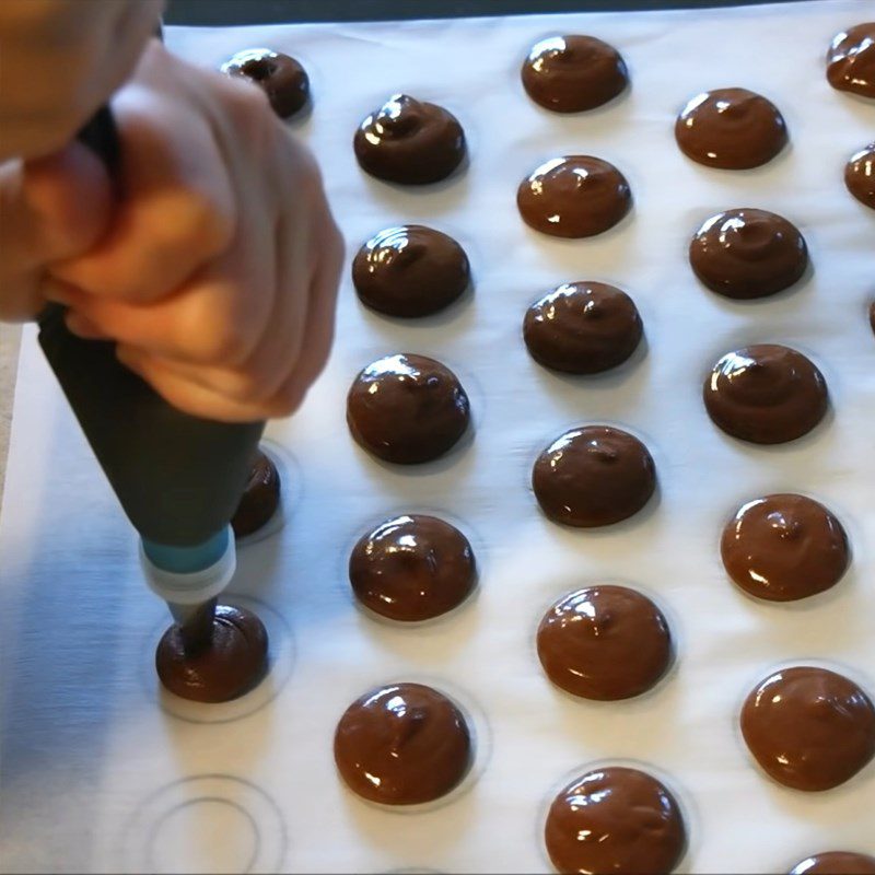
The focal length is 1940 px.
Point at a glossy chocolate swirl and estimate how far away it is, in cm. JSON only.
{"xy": [403, 745], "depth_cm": 52.8}
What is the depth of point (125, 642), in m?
0.557
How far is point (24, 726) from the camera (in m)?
0.538
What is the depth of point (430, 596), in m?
0.560
